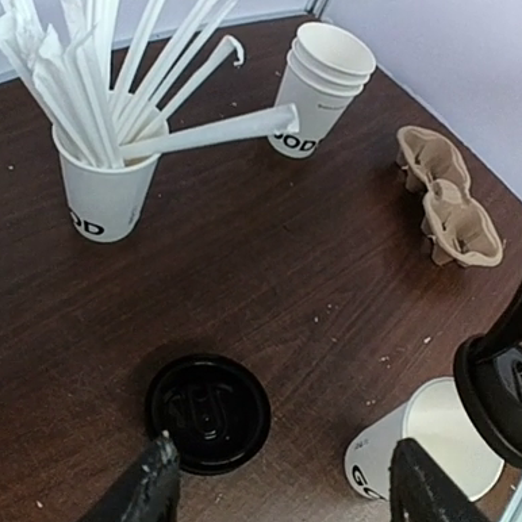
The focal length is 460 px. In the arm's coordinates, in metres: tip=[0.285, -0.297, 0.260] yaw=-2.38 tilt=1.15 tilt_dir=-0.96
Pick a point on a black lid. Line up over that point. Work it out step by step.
Black lid: pixel (204, 398)
Spot straight below the gripper: (172, 512)
Gap right in the image ≈ 0.012 m
Gap up in the image ≈ 0.082 m
Image right, in the arm's axes = (cos(yaw), sin(yaw)) = (cos(-2.38), sin(-2.38)) = (-0.724, -0.690)
Image up, in the arm's axes = (-sin(yaw), cos(yaw)) = (0.690, -0.724)
Move = gap right · image right + gap up · image up = 0.012 · (-0.724, -0.690) + 0.082 · (0.690, -0.724) = (0.048, -0.068) m
Target = tip + move = (0.285, -0.297) + (0.048, -0.068) = (0.333, -0.365) m
Distance to move = √(0.048² + (-0.068)²) = 0.083 m
Lined up already (within 0.02 m)? 0.083 ≥ 0.02, so no
